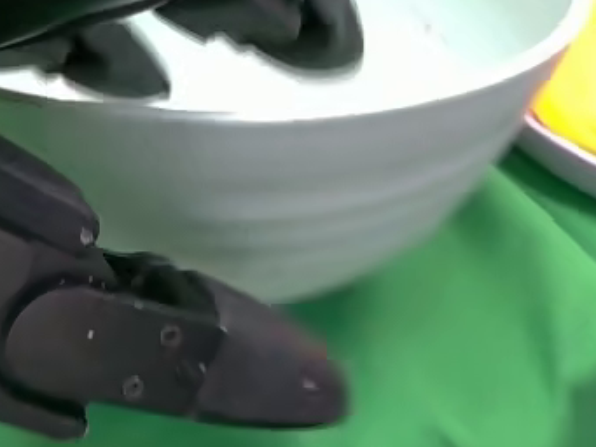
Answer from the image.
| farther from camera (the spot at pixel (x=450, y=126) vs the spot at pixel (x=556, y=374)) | the spot at pixel (x=556, y=374) |
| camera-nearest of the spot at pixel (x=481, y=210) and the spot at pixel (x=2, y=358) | the spot at pixel (x=2, y=358) |
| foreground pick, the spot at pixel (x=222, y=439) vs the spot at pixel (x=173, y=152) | the spot at pixel (x=173, y=152) |
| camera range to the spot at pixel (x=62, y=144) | 14.0 cm |
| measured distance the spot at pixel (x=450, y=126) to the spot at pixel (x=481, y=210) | 9.4 cm |
